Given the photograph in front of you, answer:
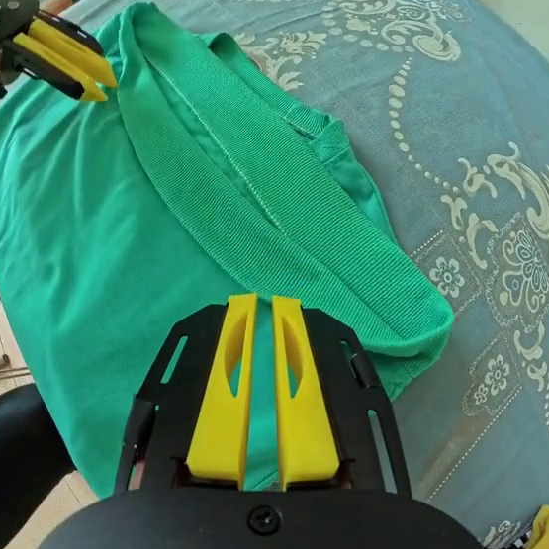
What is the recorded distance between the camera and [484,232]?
0.920 ft

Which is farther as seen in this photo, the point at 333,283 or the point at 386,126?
the point at 386,126

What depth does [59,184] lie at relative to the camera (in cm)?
28.6

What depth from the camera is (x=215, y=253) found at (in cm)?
26.1

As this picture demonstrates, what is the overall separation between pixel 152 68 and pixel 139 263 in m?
0.30

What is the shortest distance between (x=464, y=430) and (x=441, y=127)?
0.38m

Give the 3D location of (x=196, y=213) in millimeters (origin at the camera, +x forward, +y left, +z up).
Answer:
(272, 79, 63)

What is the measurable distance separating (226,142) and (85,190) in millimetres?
179

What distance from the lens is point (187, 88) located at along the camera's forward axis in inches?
12.12

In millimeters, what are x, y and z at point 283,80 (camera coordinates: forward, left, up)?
(328, -14, 263)

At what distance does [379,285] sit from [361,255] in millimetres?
32

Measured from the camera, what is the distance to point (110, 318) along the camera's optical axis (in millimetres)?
244

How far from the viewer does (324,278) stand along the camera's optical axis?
24.8 centimetres

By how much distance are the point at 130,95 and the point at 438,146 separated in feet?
1.36

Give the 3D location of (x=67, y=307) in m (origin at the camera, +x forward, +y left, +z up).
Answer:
(0.241, 0.218, -0.029)

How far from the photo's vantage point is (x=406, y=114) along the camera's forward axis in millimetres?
314

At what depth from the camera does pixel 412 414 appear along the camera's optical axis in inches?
9.61

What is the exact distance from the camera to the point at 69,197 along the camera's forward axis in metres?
0.28

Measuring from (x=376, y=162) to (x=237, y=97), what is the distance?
18.2 centimetres
